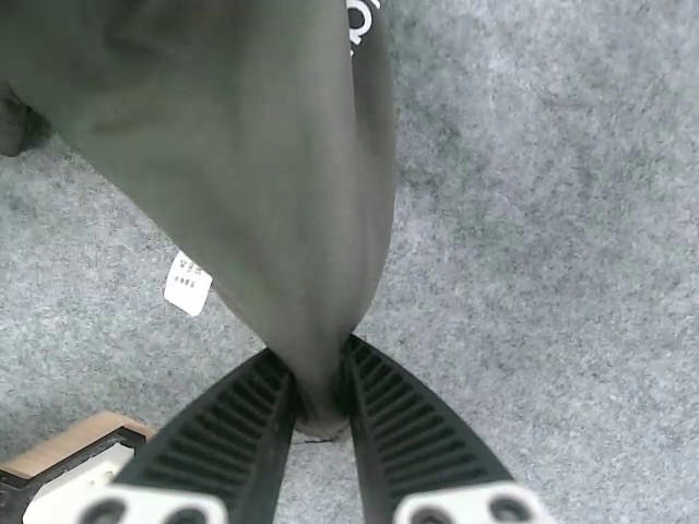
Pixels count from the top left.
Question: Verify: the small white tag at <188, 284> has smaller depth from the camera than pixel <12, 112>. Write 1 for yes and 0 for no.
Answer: 0

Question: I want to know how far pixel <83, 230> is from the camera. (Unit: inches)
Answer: 8.8 in, roughly.

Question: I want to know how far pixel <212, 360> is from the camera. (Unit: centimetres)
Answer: Approximately 24.7 cm.

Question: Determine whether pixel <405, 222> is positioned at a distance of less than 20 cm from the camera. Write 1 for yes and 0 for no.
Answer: 0

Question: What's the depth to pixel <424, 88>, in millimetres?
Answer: Approximately 224 mm.

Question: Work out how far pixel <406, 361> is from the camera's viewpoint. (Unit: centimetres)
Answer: It's 25.8 cm away.

